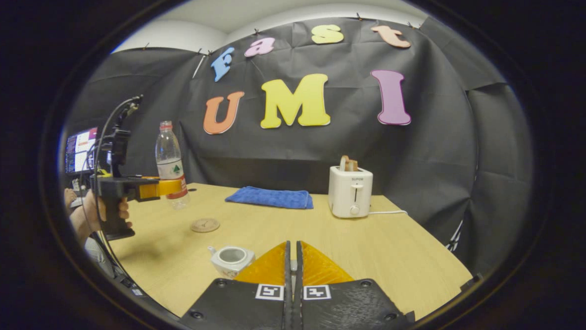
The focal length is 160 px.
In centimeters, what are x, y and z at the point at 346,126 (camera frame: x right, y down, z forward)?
(22.8, -19.2, 63.4)

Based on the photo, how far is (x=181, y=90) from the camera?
939 millimetres

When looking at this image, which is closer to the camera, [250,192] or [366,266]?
[366,266]

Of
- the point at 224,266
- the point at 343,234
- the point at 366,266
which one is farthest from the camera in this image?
the point at 343,234

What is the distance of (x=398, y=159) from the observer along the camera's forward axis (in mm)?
577

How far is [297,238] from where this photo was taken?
0.355m

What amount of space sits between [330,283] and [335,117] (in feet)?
2.259

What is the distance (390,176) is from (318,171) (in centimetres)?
33.5

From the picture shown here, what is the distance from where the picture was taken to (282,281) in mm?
73

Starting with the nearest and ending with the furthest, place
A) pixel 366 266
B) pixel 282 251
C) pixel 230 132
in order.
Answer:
pixel 282 251 → pixel 366 266 → pixel 230 132

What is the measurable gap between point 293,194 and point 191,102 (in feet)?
3.724

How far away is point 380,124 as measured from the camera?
56.9 cm

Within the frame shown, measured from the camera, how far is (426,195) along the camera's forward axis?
515 mm

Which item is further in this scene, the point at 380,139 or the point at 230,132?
the point at 230,132

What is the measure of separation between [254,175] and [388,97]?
30.49 inches

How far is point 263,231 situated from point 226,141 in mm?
674

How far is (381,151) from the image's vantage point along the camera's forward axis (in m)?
0.601

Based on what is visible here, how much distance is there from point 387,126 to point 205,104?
44.96 inches

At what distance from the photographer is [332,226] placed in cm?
41.3

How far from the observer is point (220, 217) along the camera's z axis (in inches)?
17.81

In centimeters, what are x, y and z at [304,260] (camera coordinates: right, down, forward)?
(0.8, 8.4, 10.2)

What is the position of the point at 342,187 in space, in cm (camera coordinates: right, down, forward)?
(15.1, 7.7, 45.7)
